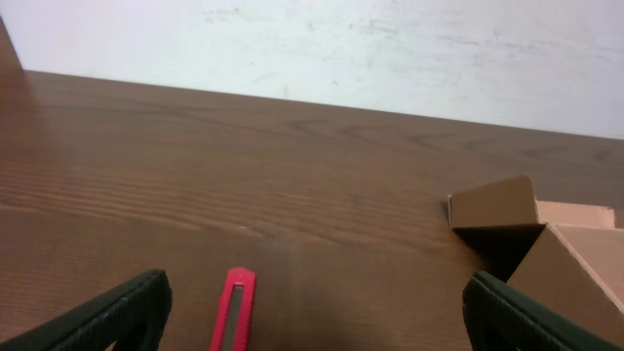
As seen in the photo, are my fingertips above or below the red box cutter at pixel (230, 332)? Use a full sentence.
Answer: In the photo, the fingertips are above the red box cutter at pixel (230, 332).
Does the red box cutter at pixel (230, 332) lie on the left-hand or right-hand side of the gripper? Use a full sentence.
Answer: The red box cutter at pixel (230, 332) lies to the gripper's left.
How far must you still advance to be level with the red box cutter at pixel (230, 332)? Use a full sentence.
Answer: In the pointing direction, the distance still to close between the jaws and the red box cutter at pixel (230, 332) is 0.085 m.
